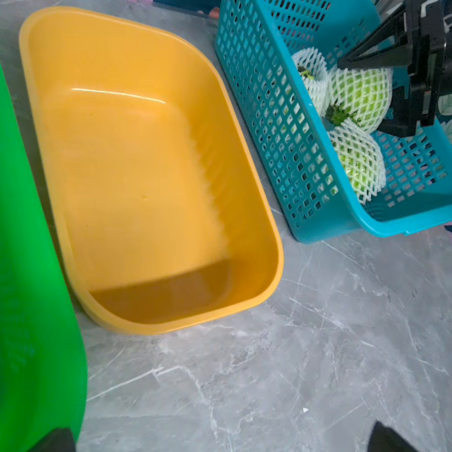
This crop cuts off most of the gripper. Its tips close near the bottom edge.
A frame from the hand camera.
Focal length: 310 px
The Euclidean distance from the gripper fingertips to the yellow tub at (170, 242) is 20.6 centimeters.
The approach depth from the fingertips to the blue basket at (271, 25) is about 29.2 centimeters.
Depth aside, aligning with the blue basket needs a move of 4.1 centimeters right and 14.9 centimeters up.
